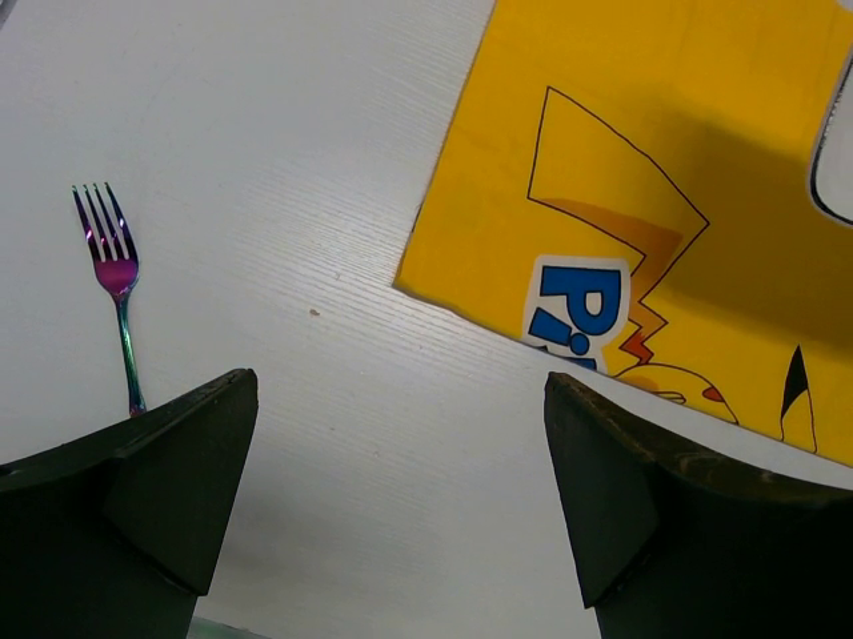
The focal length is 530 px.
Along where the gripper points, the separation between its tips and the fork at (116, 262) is 0.158 m.
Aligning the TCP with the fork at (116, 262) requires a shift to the left.
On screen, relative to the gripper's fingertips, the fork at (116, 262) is higher.
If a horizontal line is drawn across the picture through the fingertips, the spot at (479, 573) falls below it.
